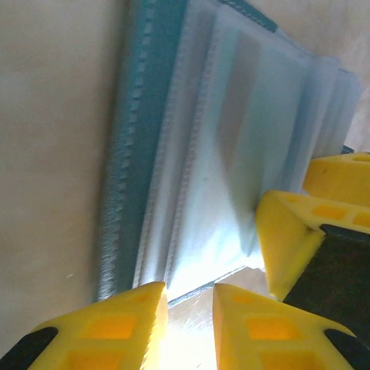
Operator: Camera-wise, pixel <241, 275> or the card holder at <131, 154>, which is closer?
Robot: The card holder at <131, 154>
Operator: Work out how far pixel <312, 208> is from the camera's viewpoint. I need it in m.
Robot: About 0.105 m
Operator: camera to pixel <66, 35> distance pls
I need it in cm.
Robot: About 6.5 cm
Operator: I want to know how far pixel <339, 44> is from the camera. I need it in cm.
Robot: About 16.3 cm
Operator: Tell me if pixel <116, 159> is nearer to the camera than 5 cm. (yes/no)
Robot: No
